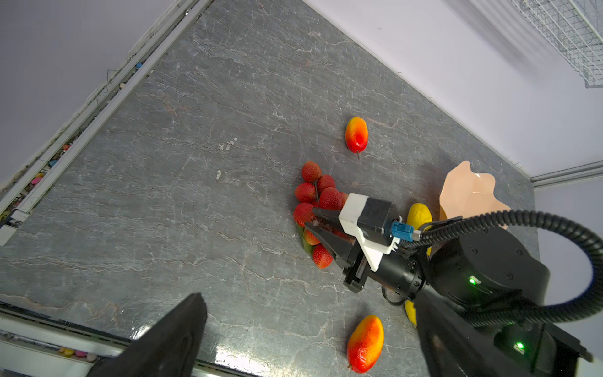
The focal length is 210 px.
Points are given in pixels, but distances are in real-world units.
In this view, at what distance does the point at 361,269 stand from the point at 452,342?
0.616ft

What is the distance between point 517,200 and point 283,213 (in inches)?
31.18

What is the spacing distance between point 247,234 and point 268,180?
9.6 centimetres

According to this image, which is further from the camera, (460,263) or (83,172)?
(83,172)

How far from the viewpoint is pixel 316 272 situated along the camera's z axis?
1.241ft

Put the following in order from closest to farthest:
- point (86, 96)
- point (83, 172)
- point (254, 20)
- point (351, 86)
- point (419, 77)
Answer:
point (83, 172) → point (86, 96) → point (254, 20) → point (351, 86) → point (419, 77)

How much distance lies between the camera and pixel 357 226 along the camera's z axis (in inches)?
7.69

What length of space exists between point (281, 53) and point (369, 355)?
0.559m

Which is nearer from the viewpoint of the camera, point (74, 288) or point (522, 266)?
point (522, 266)

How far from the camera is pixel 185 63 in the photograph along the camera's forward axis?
1.246ft

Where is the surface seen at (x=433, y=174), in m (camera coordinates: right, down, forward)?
(0.340, -0.026, 0.562)

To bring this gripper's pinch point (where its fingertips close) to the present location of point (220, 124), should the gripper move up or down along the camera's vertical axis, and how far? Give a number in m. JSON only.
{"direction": "up", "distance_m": 0.151}

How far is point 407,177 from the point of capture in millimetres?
523

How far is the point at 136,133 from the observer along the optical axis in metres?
0.325

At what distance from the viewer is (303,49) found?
49.6cm

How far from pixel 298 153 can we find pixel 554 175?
0.945m

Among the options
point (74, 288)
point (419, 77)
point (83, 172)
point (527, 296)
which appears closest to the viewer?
point (527, 296)

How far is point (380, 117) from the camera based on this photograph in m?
0.540

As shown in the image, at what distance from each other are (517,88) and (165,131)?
0.845m

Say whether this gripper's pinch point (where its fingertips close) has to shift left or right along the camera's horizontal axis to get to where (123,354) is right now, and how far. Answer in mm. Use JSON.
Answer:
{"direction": "left", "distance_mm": 52}

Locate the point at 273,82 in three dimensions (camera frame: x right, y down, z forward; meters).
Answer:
(-0.066, -0.200, 0.442)

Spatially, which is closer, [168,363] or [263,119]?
[168,363]

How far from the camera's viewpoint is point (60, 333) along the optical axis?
24.7 centimetres

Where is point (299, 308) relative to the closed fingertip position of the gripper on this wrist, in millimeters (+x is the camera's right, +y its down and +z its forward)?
(-8, 140, 258)

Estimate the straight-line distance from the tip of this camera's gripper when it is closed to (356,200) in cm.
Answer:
13.0

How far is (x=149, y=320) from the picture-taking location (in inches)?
10.98

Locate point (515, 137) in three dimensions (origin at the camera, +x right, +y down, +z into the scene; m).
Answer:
(0.680, -0.143, 0.684)
